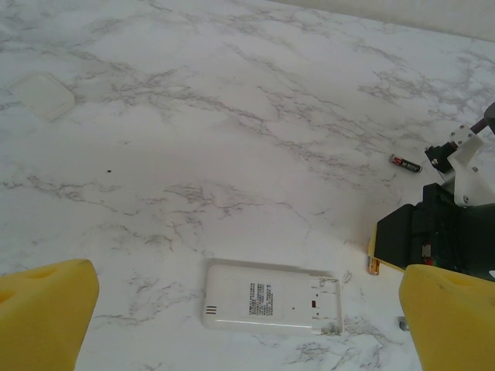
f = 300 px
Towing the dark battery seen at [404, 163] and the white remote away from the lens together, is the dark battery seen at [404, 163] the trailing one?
No
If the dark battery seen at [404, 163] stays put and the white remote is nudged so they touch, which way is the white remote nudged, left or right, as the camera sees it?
Right
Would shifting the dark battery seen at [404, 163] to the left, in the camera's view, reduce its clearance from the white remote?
Yes
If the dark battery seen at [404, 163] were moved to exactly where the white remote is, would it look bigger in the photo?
Yes
